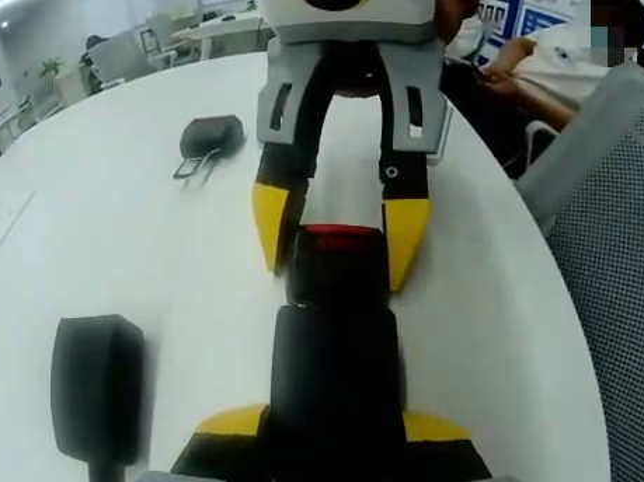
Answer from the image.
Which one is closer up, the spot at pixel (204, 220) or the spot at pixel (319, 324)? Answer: spot at pixel (319, 324)
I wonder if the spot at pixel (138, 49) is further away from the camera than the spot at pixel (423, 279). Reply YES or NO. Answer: YES
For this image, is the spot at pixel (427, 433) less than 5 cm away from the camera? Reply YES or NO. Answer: NO
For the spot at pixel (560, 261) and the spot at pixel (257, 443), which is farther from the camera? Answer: spot at pixel (560, 261)
